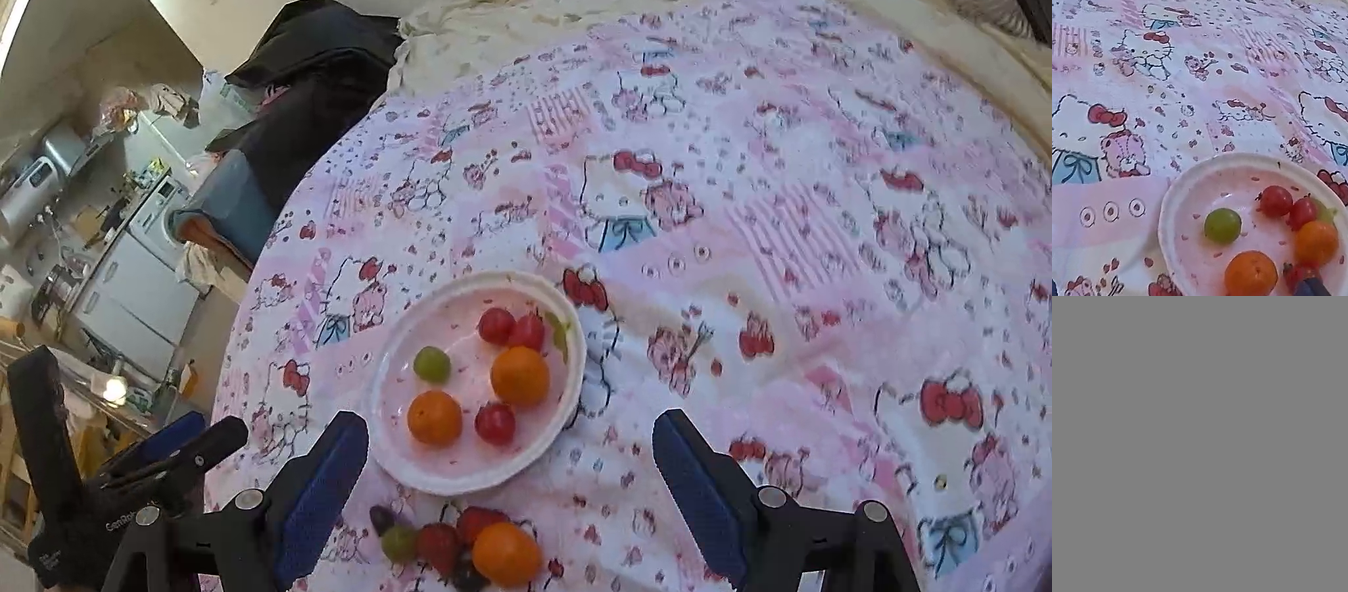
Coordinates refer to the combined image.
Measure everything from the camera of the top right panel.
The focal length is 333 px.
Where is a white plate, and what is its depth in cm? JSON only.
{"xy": [1173, 231], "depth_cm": 28.5}
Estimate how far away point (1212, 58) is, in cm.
47.9
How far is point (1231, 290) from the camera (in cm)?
25.5
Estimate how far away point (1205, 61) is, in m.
0.474
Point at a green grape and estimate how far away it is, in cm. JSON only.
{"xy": [1222, 225], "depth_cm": 29.0}
